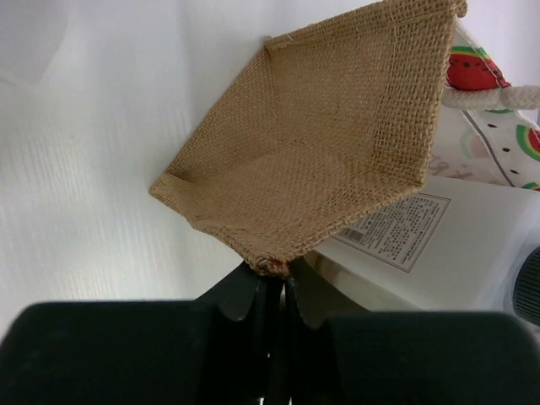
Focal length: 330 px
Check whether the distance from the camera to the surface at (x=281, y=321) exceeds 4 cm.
Yep
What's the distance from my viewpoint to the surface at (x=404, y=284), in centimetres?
16.8 cm
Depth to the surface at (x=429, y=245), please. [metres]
0.170 m
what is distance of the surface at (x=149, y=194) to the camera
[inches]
8.6 in
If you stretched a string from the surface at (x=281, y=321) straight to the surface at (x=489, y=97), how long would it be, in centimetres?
12.2 cm
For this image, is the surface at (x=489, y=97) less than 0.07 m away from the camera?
Nope
